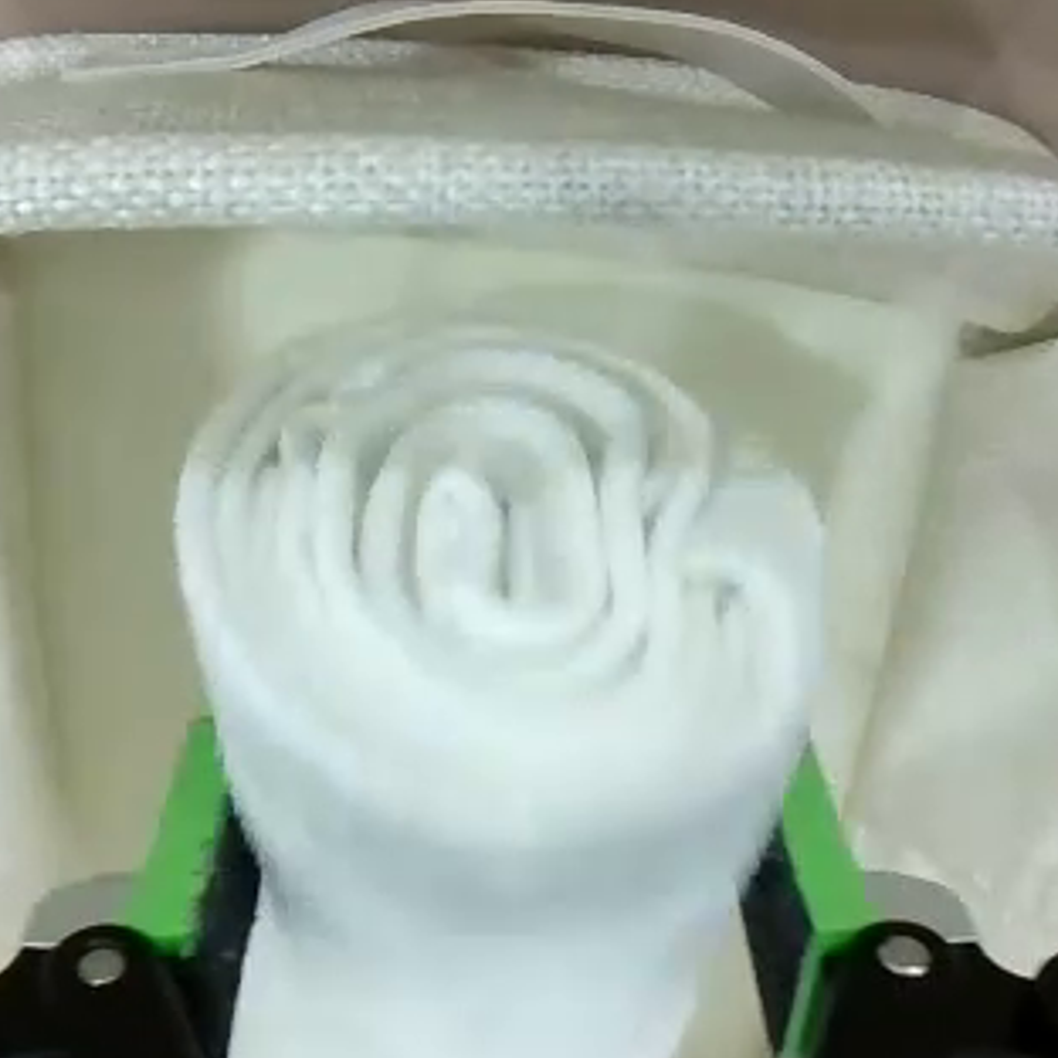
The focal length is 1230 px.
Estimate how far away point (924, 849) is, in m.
0.254
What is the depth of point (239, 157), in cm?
9.0
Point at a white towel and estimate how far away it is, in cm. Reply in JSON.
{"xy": [496, 673], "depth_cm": 10.4}
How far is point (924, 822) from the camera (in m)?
0.253
